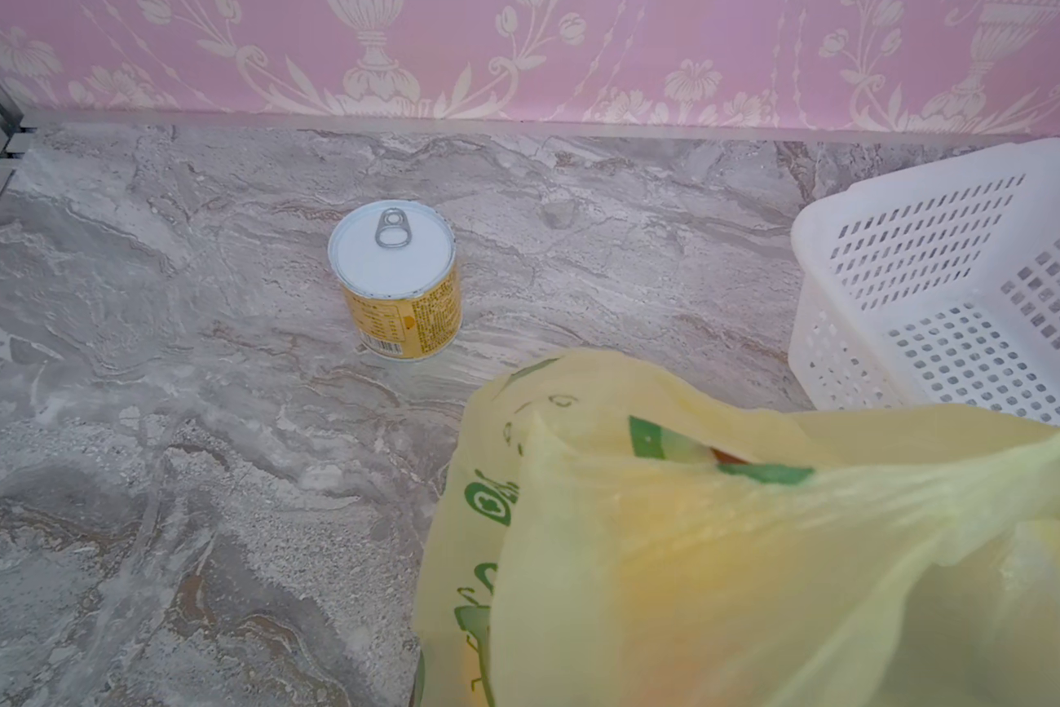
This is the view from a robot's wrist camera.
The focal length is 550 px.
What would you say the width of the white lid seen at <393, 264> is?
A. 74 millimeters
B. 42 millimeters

A

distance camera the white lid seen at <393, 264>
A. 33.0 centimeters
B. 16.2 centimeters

A

